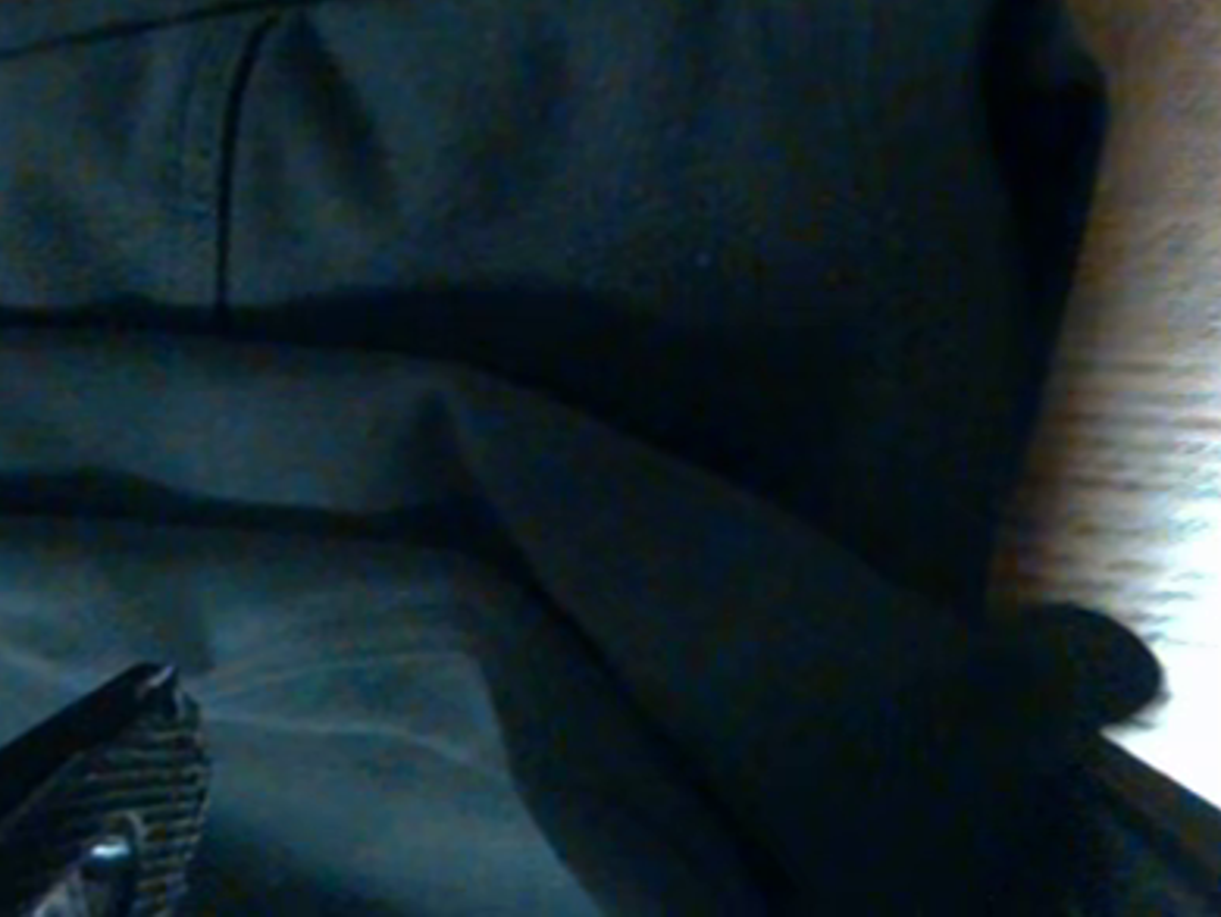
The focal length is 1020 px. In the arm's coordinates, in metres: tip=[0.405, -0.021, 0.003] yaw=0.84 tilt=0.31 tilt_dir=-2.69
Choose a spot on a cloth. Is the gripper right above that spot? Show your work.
Cloth: at (374, 333)
Going straight down, the gripper lands at: (560, 712)
Offset right in the image: about -0.022 m
Offset up in the image: about 0.033 m
Image right, in the arm's axes = (cos(yaw), sin(yaw)) = (cos(0.84), sin(0.84)) = (0.667, 0.745)
Image up, in the arm's axes = (-sin(yaw), cos(yaw)) = (-0.745, 0.667)
Move = offset right * image right + offset up * image up = -0.022 * (0.667, 0.745) + 0.033 * (-0.745, 0.667) = (-0.039, 0.006) m
New position = tip + move = (0.405, -0.021) + (-0.039, 0.006) = (0.366, -0.015) m
Distance to move = sqrt((-0.039)^2 + 0.006^2) = 0.039 m
Lined up (within 0.02 m)? 0.039 >= 0.02, so no
